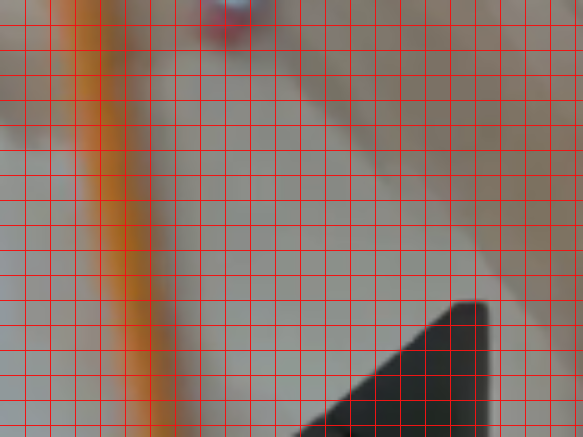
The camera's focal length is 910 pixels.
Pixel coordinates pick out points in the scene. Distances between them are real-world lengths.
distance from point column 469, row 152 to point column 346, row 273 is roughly 3 centimetres
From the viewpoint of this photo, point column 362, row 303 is 15 centimetres away.
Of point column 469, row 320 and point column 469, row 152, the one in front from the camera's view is point column 469, row 320.
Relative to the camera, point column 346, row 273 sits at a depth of 14 centimetres.
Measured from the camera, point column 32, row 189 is 15 centimetres away.
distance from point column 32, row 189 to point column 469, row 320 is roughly 8 centimetres
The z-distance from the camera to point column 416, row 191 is 14 centimetres.
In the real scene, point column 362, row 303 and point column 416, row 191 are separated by 2 centimetres, point to point.
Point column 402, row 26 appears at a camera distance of 13 centimetres.
